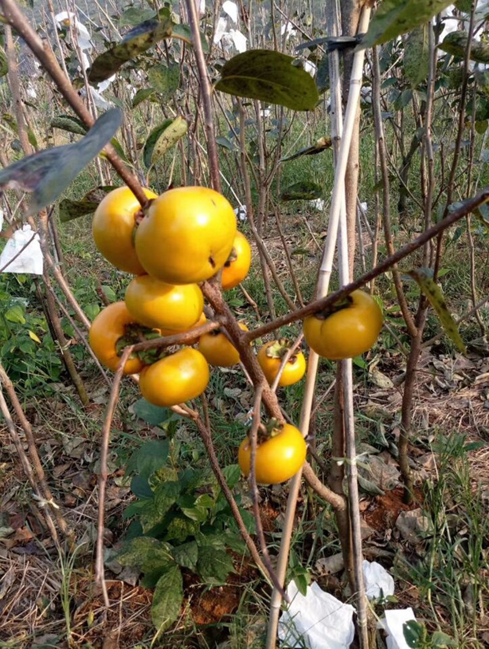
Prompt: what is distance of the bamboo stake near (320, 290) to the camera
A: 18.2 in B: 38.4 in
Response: B

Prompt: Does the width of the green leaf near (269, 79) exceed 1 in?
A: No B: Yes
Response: B

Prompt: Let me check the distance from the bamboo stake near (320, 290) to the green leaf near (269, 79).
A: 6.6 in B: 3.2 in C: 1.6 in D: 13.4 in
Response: D

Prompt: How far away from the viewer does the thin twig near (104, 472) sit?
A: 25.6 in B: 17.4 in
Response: A

